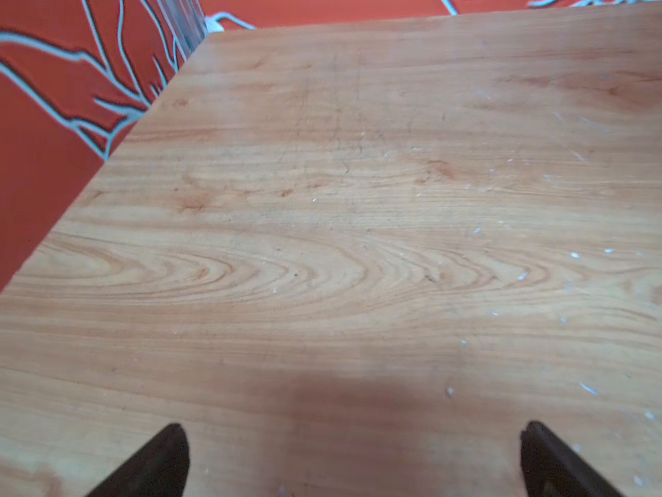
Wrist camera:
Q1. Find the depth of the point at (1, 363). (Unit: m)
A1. 0.214 m

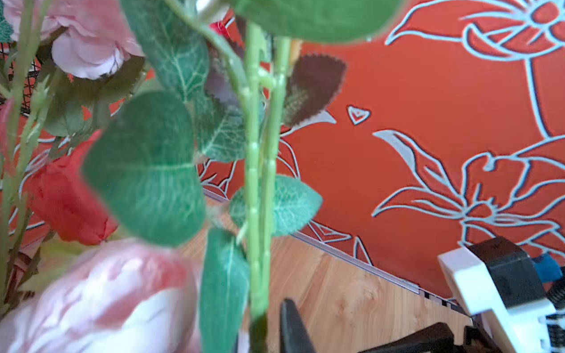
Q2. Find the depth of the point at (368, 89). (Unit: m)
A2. 0.551 m

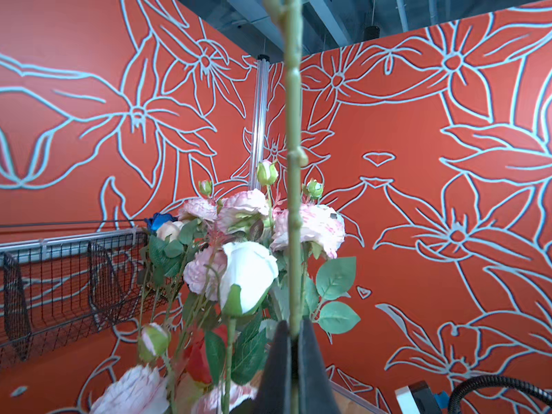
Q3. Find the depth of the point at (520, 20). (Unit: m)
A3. 0.441 m

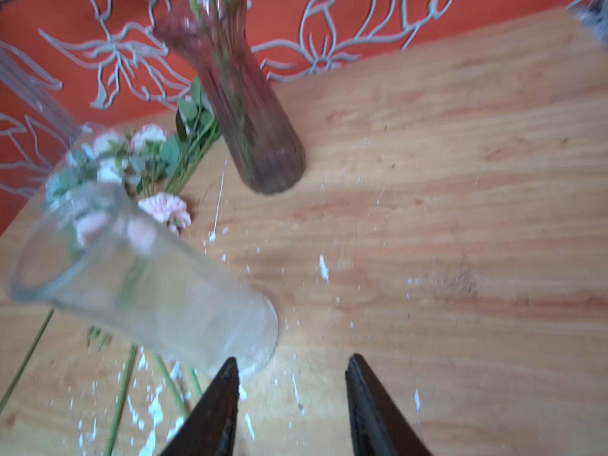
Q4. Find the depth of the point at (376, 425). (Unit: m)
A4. 0.067 m

